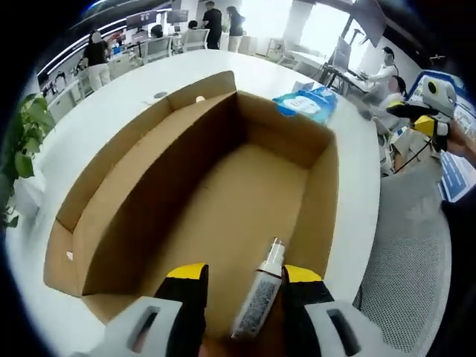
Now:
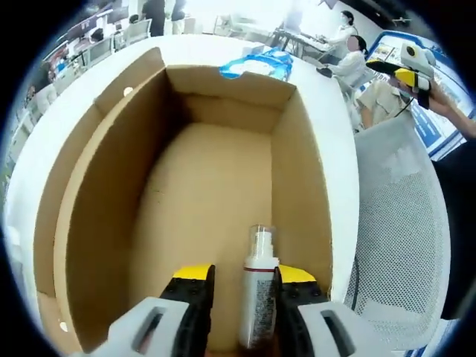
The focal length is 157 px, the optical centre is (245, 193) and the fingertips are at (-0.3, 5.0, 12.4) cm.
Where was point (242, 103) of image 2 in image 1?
[290, 138]
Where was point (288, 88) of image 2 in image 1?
[329, 133]
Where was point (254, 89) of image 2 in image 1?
[302, 129]
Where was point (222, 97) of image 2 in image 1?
[276, 128]
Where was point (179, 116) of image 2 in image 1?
[238, 134]
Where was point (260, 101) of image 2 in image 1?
[305, 139]
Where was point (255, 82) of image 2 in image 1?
[304, 123]
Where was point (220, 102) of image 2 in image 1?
[274, 131]
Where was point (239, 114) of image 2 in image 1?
[286, 146]
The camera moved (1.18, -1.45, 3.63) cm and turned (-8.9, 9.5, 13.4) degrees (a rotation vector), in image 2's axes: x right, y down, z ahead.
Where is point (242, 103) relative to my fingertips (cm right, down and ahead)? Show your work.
In image 1: (290, 138)
Lens distortion: too large to triangulate
Depth ~ 16.7 cm
Right of the camera ~ -0.4 cm
Down from the camera ~ -10.9 cm
Offset = (right, down, depth) - fingertips = (-0.4, -10.9, 16.7) - (-0.3, 5.0, 12.4) = (-0.1, -15.9, 4.3) cm
Is that point where the fingertips would close? no
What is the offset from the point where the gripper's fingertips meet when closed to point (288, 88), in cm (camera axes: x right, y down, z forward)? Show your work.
In image 1: (329, 133)
Lens distortion: too large to triangulate
Depth ~ 13.9 cm
Right of the camera ~ 4.8 cm
Down from the camera ~ -11.6 cm
Offset = (right, down, depth) - fingertips = (4.8, -11.6, 13.9) - (-0.3, 5.0, 12.4) = (5.1, -16.6, 1.5) cm
Is that point where the fingertips would close? no
